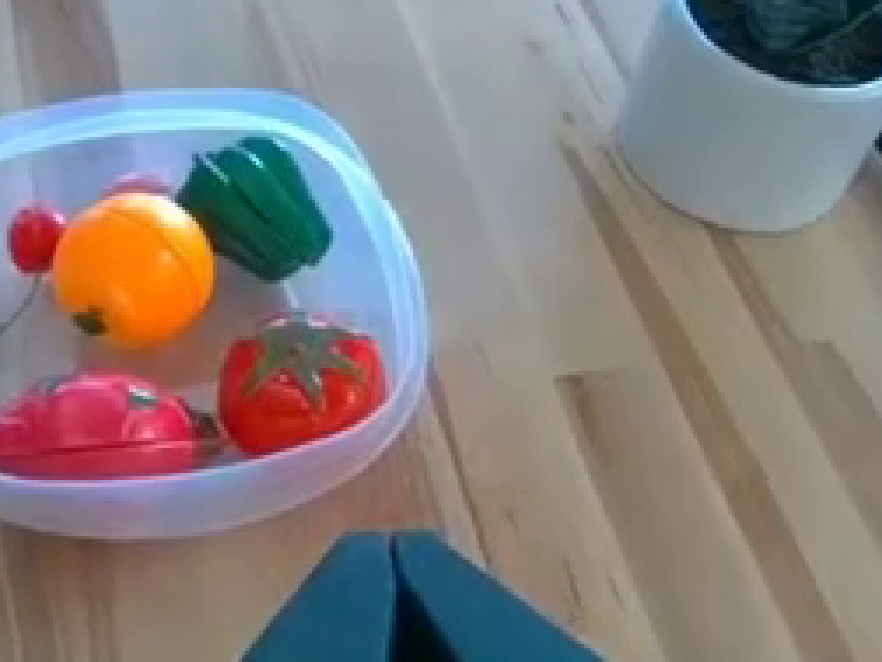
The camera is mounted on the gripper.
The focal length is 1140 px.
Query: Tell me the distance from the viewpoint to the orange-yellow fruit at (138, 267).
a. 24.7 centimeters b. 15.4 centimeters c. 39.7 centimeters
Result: c. 39.7 centimeters
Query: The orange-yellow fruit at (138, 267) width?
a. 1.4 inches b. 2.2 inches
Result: b. 2.2 inches
